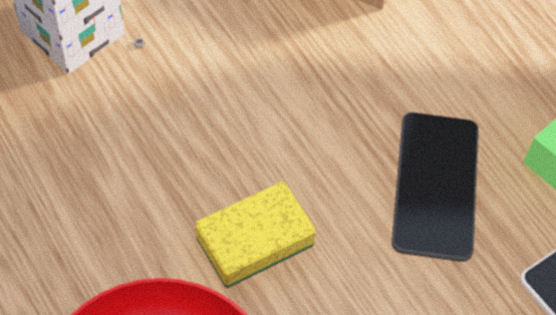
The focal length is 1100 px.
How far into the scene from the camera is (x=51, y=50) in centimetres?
109.0

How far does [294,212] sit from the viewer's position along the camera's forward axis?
0.991 metres

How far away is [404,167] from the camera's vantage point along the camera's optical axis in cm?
104.9

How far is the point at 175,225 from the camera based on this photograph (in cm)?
101.4

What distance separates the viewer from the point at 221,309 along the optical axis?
92.3cm

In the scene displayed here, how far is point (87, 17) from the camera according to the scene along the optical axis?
3.476 ft

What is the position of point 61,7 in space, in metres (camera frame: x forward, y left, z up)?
(1.018, 0.200, 0.139)

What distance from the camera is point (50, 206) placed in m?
1.018

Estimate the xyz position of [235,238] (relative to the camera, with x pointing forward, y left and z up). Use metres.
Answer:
(0.975, 0.038, -0.072)

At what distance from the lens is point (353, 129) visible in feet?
3.538

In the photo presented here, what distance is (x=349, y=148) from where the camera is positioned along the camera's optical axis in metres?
1.066
